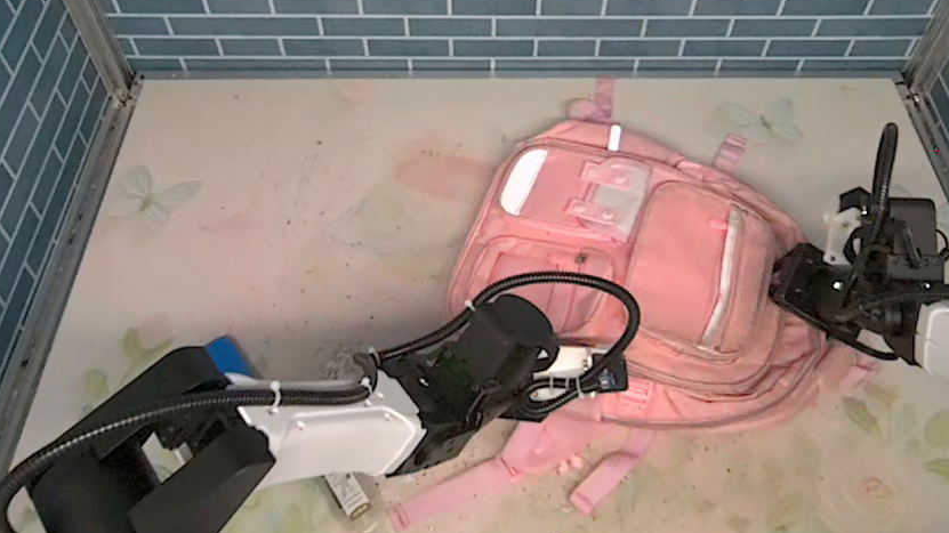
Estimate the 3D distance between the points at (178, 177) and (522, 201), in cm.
46.7
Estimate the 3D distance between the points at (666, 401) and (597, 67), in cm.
54.9
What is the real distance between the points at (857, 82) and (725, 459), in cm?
63.6
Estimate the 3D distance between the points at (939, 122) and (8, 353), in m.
1.298
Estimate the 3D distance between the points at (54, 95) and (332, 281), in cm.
45.1
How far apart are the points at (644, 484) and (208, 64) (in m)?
0.853
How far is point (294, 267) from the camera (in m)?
1.040
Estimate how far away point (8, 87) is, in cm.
99.3
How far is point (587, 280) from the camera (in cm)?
68.4
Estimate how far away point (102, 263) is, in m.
1.038
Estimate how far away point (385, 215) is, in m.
1.082
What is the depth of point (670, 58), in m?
1.256
